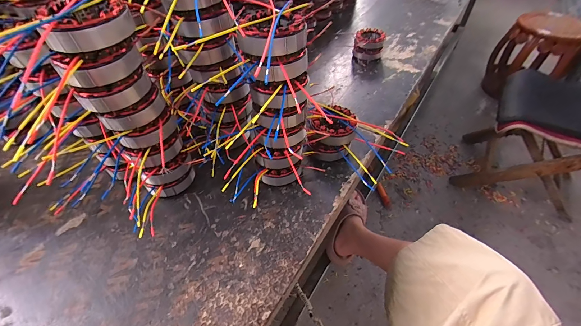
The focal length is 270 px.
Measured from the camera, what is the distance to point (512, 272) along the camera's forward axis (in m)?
0.425

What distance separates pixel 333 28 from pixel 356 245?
807 millimetres

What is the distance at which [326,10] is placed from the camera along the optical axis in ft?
3.315

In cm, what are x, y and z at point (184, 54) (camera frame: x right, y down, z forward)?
(-15.6, -16.0, 39.8)

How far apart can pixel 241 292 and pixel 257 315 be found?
0.038m

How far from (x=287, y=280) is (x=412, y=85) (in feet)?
1.895

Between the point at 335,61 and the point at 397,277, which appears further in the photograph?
the point at 335,61

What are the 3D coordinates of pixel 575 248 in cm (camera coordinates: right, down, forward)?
(97.5, 29.3, 92.8)

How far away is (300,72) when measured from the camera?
0.368 metres

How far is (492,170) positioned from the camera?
3.773 ft

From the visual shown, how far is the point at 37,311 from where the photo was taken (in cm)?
36.2

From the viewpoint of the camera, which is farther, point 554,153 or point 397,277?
point 554,153

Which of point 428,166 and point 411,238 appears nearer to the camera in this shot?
point 411,238

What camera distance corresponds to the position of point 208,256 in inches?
16.12

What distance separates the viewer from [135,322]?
1.156ft

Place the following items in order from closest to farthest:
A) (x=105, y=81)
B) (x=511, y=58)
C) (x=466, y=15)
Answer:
(x=105, y=81) → (x=511, y=58) → (x=466, y=15)

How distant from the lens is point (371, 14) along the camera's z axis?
42.70 inches

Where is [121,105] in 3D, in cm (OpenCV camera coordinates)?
(-21.4, -7.3, 34.3)

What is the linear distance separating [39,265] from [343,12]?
3.875ft

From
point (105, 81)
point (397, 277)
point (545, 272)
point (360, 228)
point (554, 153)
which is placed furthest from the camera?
point (554, 153)

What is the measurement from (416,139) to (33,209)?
54.12 inches

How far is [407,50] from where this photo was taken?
0.827 metres

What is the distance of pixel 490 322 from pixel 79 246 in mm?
628
